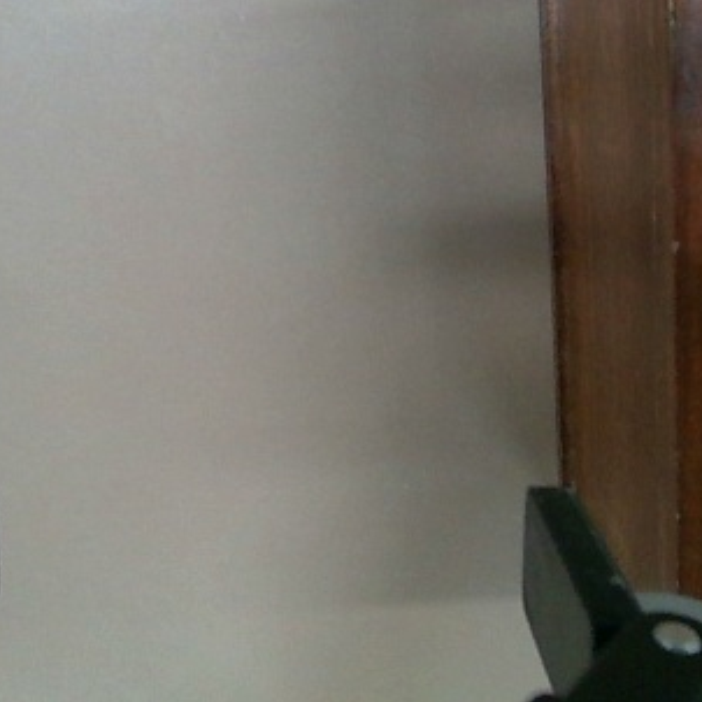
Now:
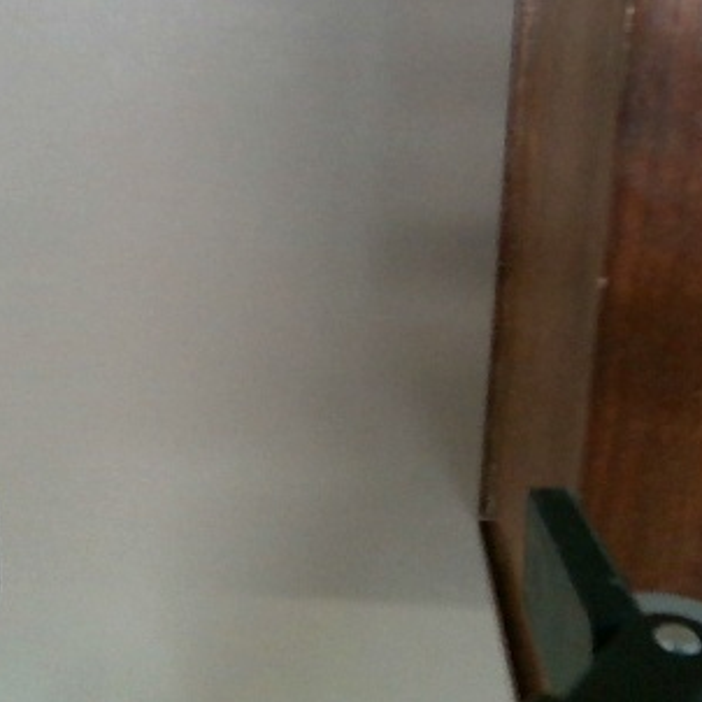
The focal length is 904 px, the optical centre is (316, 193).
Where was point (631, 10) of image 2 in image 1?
out of view
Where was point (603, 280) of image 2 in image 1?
[676, 244]
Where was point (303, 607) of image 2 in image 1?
[401, 614]
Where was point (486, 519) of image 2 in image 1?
hidden
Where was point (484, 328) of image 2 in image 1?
[546, 318]
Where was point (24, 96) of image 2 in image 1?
[81, 148]
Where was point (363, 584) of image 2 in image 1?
[457, 584]
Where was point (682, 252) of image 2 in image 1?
out of view
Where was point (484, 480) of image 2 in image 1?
[564, 466]
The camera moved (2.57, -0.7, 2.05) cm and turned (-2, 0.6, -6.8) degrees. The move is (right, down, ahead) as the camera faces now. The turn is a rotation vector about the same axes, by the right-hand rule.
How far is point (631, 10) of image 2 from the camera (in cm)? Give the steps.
Same point in image 1: out of view, so can't triangulate
Depth by eye: about 27.7 cm
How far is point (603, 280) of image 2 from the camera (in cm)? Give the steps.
Same point in image 1: (676, 244)
Lens distortion: small
With the camera's turn undone = (676, 244) rotated by (2, -0.6, 6.8) degrees = (658, 254)
Disparity in x = 658 - 603 = 55 px
Pixels from centre = 658 - 316 = 342 px
Depth = (focal length * move right - pixels from centre * move ahead) / disparity = (904 * 2.57 - 342 * 2.05) / 55 = (2323.28 - 701.1) / 55 = 1622.18 / 55 = 29.5 cm
